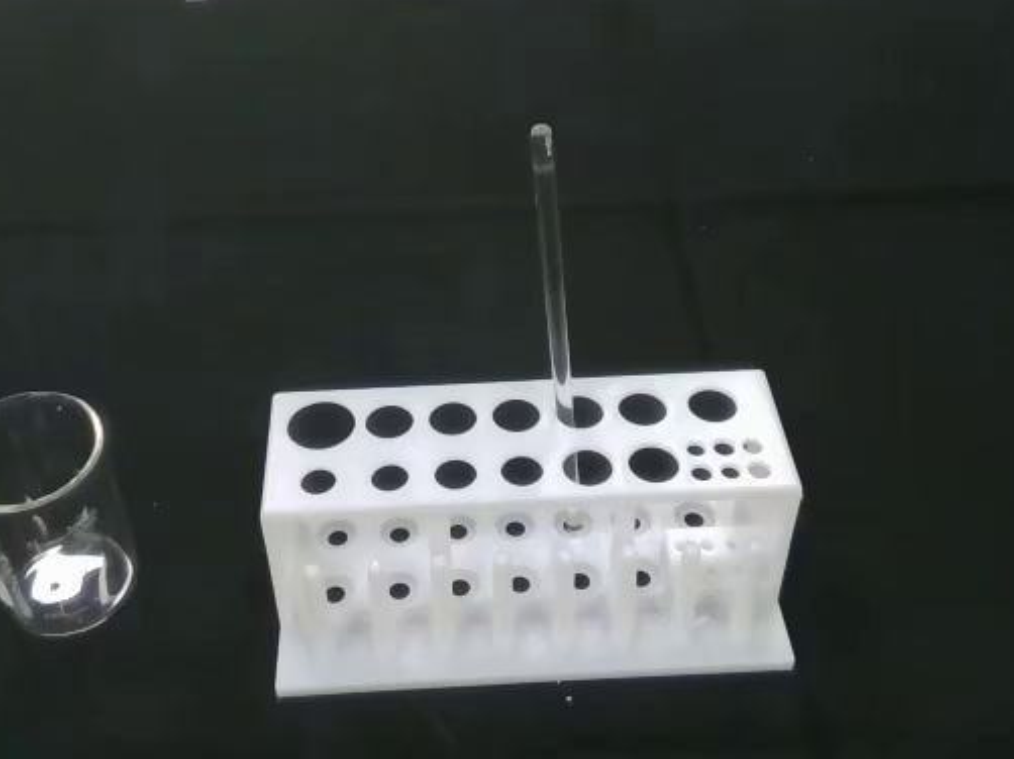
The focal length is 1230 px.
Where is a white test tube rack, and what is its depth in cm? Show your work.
Location: (532, 535)
Edge pixels: (264, 546), (797, 515)
Span in pixels = √((797 - 264)² + (546 - 515)²) = 534 px
Physical span ≈ 22.8 cm
Distance = focal length × physical span / span in pixels = 1230 × 22.8 / 534 = 52.5 cm
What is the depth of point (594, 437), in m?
0.54
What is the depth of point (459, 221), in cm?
80.4
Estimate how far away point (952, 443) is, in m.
0.66
